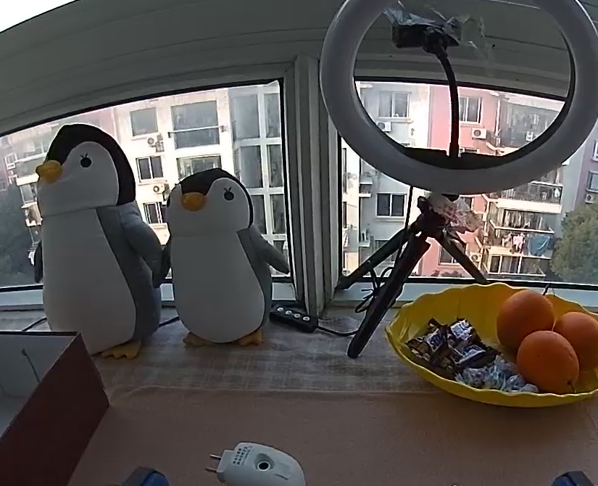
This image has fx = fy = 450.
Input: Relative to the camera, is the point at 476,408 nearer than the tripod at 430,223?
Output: yes
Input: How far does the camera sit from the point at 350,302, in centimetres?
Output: 59.9 cm
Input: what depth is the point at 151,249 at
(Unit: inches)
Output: 20.9 in
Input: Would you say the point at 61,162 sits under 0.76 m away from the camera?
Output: yes
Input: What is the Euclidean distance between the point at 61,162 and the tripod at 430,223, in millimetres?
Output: 436 mm
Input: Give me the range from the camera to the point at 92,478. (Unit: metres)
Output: 0.352 m
